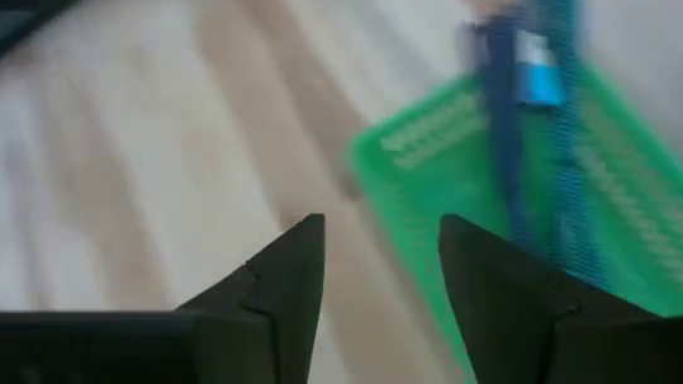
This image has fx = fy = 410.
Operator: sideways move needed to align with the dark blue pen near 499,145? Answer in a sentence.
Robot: The left-right offset of the dark blue pen near 499,145 with respect to the end effector is 5.6 cm to the right.
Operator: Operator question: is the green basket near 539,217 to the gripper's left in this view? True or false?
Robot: false
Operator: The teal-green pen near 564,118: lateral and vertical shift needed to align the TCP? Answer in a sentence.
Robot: To aim the arm at the teal-green pen near 564,118, jog it 8.3 cm to the right and 1.0 cm up.
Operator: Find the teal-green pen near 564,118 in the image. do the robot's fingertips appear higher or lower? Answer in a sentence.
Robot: The robot's fingertips are lower in the image.
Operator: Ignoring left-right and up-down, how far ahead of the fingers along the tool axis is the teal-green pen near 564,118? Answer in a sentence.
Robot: The fingertips would draw even with the teal-green pen near 564,118 after a forward move of 7.4 cm.
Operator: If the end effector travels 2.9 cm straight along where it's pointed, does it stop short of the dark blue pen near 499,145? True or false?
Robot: true
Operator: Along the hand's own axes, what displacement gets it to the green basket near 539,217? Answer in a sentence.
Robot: The TCP reaches the green basket near 539,217 after a tool-frame translation of 7.8 cm to the right, 3.4 cm down and 6.8 cm forward.
